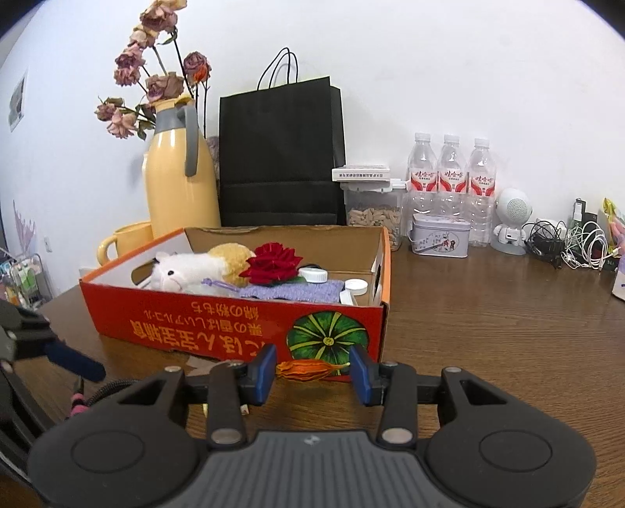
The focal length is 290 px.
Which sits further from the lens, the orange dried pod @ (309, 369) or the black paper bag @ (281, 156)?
The black paper bag.
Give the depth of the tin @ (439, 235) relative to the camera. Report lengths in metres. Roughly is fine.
0.47 m.
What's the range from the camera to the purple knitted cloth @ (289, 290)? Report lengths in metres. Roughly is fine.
0.25 m.
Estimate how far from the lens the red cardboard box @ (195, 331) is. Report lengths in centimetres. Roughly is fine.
23 cm.
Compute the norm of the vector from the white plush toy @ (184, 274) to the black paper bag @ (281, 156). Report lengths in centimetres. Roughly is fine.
35 cm.
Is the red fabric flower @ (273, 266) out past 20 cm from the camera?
Yes.
